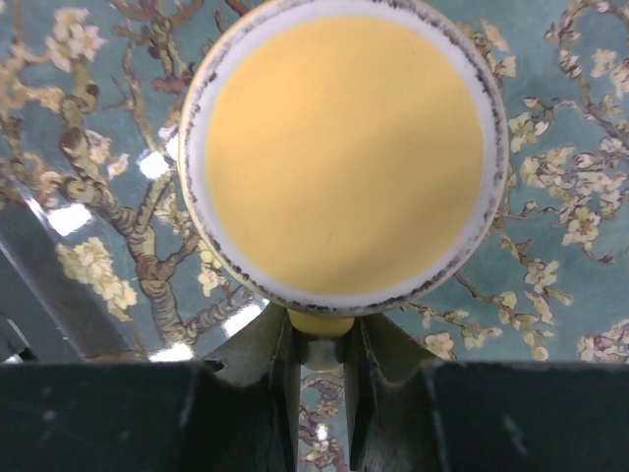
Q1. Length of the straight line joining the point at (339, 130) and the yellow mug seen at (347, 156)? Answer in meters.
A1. 0.005 meters

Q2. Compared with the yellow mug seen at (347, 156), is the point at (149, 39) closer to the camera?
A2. No

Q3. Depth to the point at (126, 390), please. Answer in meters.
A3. 0.033 meters

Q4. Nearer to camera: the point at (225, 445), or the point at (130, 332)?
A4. The point at (225, 445)

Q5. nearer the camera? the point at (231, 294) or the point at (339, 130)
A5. The point at (339, 130)

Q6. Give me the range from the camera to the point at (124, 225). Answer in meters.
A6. 0.199 meters

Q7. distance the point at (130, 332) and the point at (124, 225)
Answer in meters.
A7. 0.053 meters

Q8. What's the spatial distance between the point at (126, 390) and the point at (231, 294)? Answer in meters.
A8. 0.170 meters

